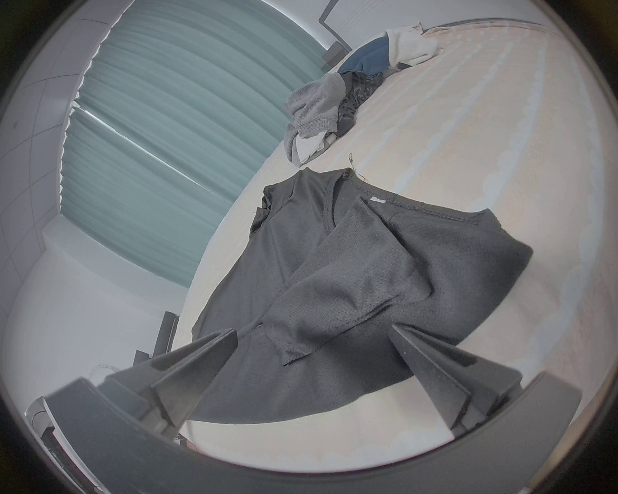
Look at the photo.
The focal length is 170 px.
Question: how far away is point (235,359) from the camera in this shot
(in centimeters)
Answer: 19.4 centimeters

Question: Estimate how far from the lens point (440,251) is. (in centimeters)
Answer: 9.0 centimeters

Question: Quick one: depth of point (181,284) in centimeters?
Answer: 211.7 centimeters

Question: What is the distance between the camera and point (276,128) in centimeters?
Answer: 123.2 centimeters

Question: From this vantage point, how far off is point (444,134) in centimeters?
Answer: 11.9 centimeters

